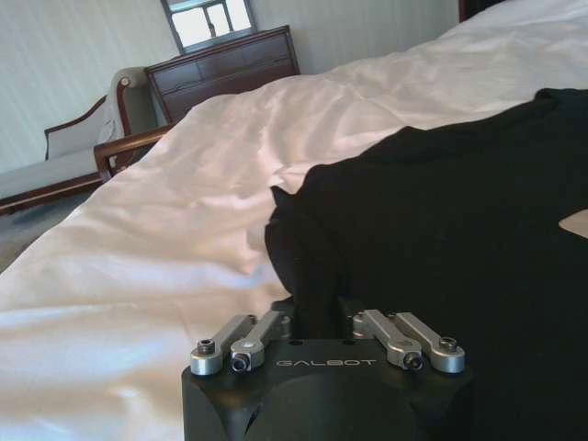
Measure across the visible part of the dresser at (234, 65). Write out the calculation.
Actual span ≈ 109.5 cm
Endpoints: (156, 96), (291, 43)
Apparent span = √((291 − 156)² + (96 − 43)²) = 145 px
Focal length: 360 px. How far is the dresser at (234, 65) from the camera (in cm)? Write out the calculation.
Depth = focal length × actual span / apparent span = 360 × 109.5 / 145 = 271.9 cm
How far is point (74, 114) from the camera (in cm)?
312.4
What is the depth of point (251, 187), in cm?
42.6
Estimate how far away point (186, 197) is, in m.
0.449
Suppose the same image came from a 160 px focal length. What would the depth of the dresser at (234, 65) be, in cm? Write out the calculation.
Depth = focal length × actual span / apparent span = 160 × 109.5 / 145 = 120.8 cm
